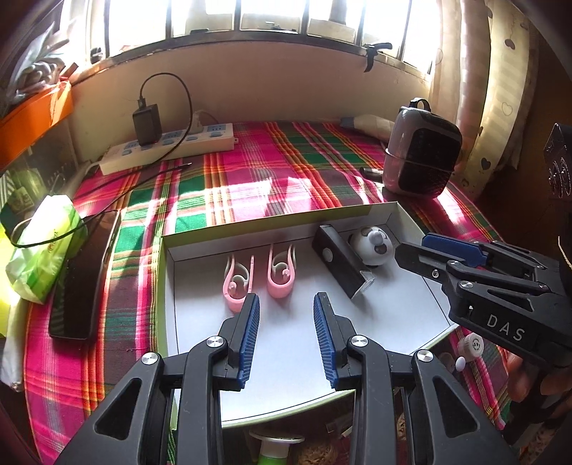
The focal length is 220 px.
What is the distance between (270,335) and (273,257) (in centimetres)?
7.2

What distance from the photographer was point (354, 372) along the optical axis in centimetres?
6.6

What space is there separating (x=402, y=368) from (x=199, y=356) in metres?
0.075

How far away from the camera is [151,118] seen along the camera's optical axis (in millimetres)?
267

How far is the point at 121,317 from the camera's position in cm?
14.5

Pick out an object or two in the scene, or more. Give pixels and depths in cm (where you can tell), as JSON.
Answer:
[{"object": "green tissue pack", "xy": [43, 247]}, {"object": "small heater", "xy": [422, 161], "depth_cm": 24.1}, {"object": "plaid cloth", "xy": [250, 186], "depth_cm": 26.8}, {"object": "black phone", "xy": [86, 272]}, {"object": "white power strip", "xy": [202, 144], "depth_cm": 31.3}]

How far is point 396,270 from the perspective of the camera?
202mm

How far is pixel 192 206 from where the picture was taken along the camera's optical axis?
0.778 ft

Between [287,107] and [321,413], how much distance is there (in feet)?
1.721

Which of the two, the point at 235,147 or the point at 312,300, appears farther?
the point at 235,147

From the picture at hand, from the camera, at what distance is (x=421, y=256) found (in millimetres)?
125

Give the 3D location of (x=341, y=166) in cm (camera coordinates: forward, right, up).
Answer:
(33.1, 8.9, 12.2)

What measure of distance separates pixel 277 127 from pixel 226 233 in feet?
1.108

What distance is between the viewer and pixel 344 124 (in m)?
0.440

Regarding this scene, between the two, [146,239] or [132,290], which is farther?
[146,239]

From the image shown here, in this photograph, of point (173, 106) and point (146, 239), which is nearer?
point (146, 239)

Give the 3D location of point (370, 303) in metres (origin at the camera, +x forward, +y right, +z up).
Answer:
(0.177, 0.073, -0.053)

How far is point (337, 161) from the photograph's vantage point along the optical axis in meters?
0.341
